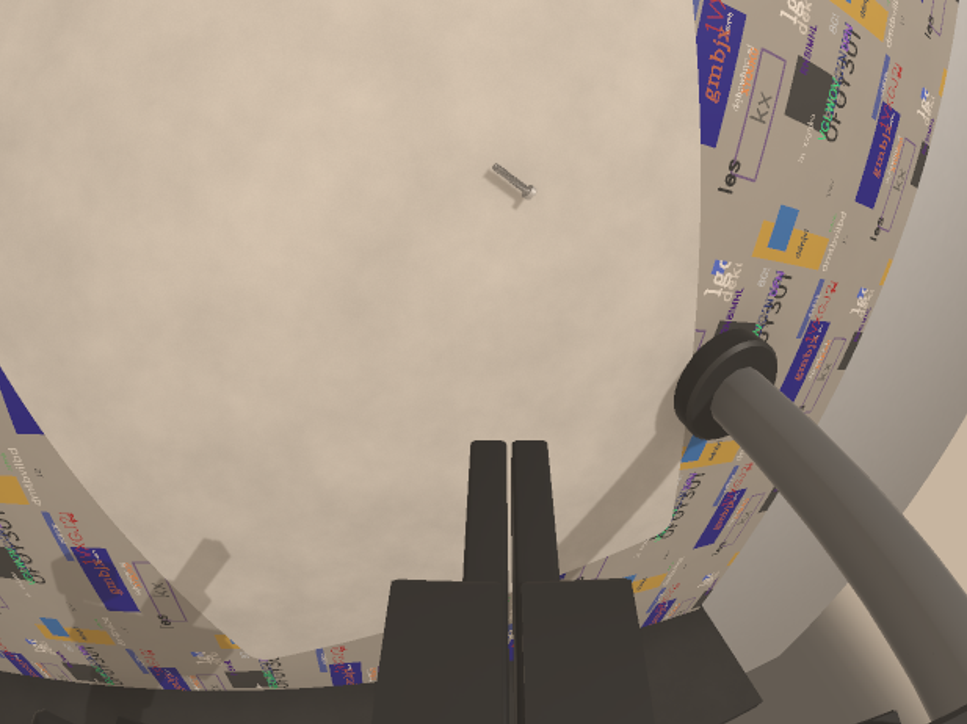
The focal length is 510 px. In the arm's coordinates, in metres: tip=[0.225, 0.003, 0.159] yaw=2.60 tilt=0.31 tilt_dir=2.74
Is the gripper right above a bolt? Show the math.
Bolt: at (516, 182)
Where the gripper would land: (400, 233)
Gap right in the picture: about 0.057 m
Gap up in the picture: about 0.022 m
Picture right, in the arm's axes = (cos(yaw), sin(yaw)) = (cos(2.60), sin(2.60)) = (-0.857, 0.516)
Picture up, in the arm's axes = (-sin(yaw), cos(yaw)) = (-0.516, -0.857)
Move = gap right * picture right + gap up * picture up = 0.057 * (-0.857, 0.516) + 0.022 * (-0.516, -0.857) = (-0.060, 0.011) m
Goal = tip + move = (0.225, 0.003) + (-0.060, 0.011) = (0.165, 0.014) m
Distance to move = sqrt((-0.060)^2 + 0.011^2) = 0.061 m
Lined up (within 0.02 m)? 0.061 >= 0.02, so no
